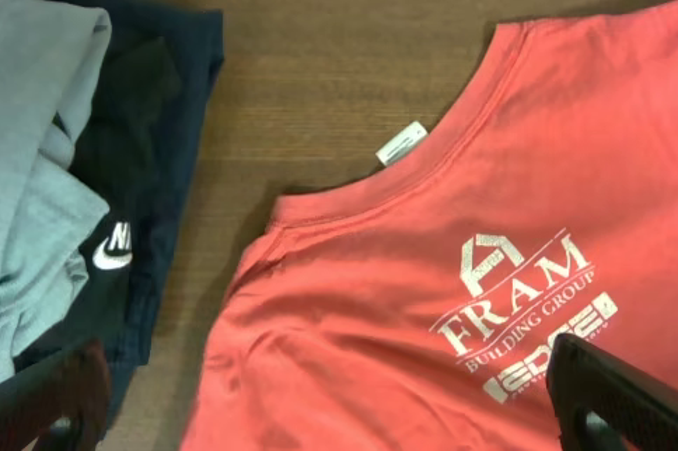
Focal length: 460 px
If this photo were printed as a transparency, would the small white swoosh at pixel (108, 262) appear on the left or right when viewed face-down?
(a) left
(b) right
(b)
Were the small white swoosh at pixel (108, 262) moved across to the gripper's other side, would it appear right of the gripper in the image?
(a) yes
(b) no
(a)
